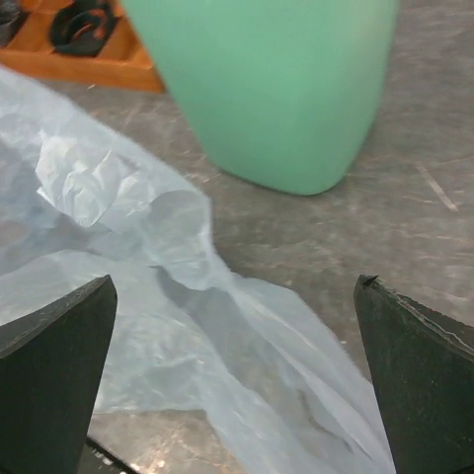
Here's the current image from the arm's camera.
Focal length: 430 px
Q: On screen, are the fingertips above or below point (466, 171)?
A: below
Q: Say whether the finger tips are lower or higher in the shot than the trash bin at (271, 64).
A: lower
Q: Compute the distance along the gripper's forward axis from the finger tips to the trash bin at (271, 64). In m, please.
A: 0.20 m
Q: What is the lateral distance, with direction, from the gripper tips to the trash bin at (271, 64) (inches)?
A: right by 1 in
